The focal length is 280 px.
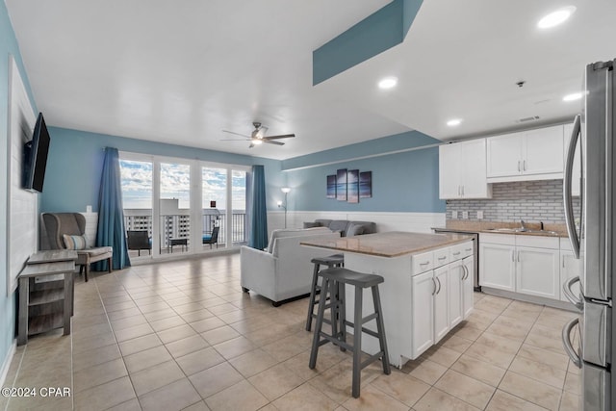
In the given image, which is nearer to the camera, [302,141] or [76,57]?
[76,57]

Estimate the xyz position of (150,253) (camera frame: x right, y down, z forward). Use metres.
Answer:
(-3.57, 1.09, 6.31)

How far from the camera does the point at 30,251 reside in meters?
3.34

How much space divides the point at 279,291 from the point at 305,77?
2.55m

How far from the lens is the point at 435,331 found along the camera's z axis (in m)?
2.31

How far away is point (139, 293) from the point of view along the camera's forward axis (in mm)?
4035

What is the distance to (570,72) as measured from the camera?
2404mm

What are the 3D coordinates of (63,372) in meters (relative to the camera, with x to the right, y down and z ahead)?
(-1.86, 1.27, 2.11)

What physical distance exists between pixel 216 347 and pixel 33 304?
1832 millimetres

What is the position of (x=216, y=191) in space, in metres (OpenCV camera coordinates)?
(-2.39, -0.38, 7.25)

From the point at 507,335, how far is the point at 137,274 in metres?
5.60

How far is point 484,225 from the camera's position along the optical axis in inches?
174

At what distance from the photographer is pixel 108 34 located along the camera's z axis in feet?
7.83

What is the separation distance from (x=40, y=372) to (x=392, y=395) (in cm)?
258

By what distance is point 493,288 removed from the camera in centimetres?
387

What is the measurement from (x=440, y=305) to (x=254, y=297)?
238 centimetres

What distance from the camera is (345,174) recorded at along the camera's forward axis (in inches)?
276

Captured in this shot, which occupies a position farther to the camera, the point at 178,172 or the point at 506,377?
the point at 178,172

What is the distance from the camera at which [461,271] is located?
2691 millimetres

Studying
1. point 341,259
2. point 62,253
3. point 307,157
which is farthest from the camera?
point 307,157

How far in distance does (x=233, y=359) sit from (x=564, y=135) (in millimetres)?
4544

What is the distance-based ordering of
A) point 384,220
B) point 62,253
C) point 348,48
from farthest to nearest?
point 384,220 → point 62,253 → point 348,48

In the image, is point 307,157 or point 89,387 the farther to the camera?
point 307,157
